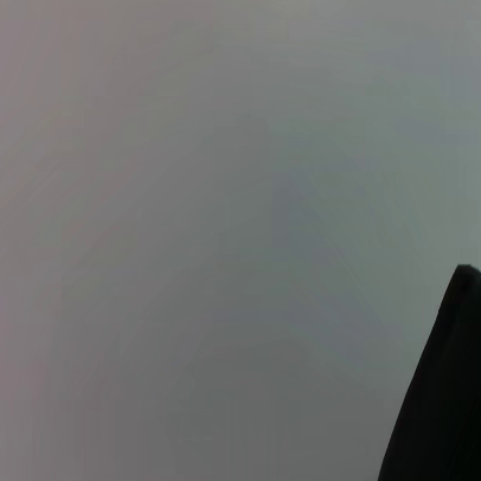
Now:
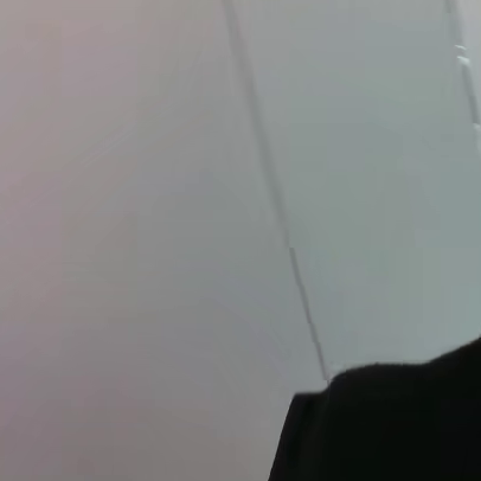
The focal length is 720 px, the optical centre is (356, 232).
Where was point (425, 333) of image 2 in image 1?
out of view
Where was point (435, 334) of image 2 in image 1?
out of view
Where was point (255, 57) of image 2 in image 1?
out of view
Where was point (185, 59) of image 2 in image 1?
out of view
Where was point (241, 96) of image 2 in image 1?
out of view
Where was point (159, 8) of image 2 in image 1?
out of view
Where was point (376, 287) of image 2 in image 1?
out of view
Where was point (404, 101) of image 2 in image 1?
out of view
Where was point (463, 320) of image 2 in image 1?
out of view
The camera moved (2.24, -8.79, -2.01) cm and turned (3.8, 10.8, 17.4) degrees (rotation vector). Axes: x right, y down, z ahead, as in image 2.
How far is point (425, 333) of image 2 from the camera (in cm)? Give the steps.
In image 1: out of view, so can't triangulate
Depth ≈ 70.9 cm
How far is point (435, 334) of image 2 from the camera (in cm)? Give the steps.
In image 1: out of view, so can't triangulate
Depth ≈ 72.4 cm
